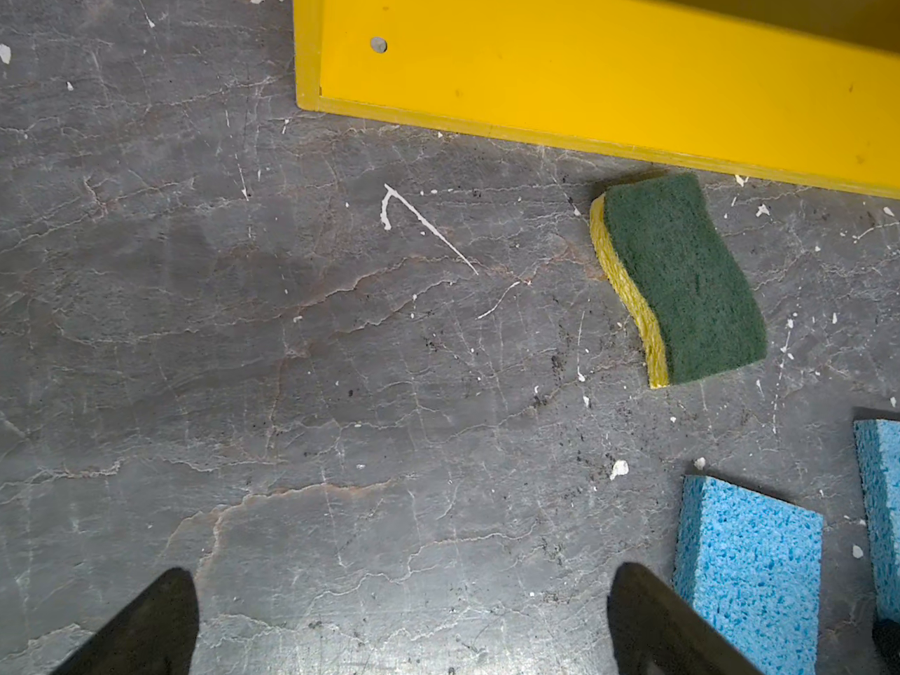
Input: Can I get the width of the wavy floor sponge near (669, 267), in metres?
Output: 0.067 metres.
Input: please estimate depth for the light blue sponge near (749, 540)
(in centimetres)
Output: 25.0 centimetres.
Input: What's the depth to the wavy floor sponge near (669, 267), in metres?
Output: 0.264 metres.
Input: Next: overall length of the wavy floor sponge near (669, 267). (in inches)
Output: 4.3 inches.
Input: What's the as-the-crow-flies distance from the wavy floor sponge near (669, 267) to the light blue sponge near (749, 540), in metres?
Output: 0.143 metres.
